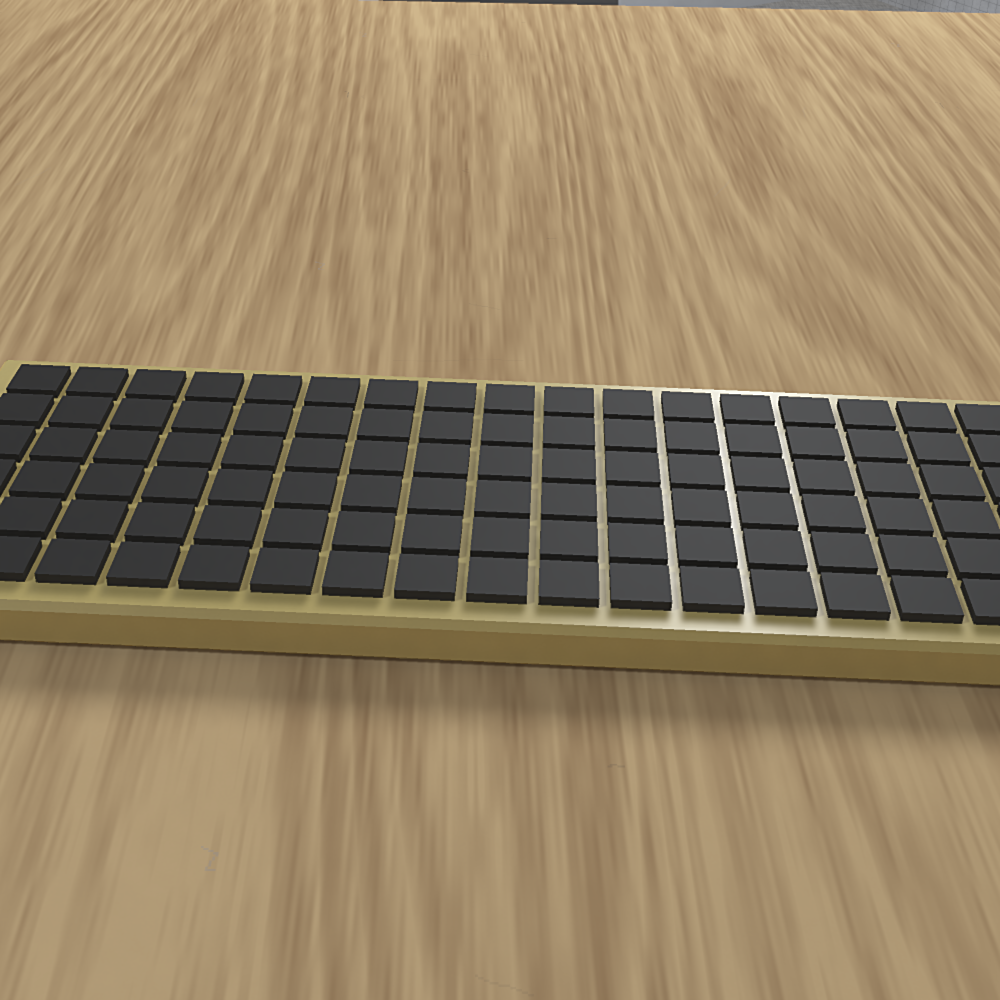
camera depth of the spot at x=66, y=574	0.384 m.
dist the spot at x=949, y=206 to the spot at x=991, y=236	0.033 m.
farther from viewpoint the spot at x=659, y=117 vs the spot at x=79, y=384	The spot at x=659, y=117.
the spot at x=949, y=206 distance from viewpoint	0.651 m.
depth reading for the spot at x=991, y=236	0.625 m.
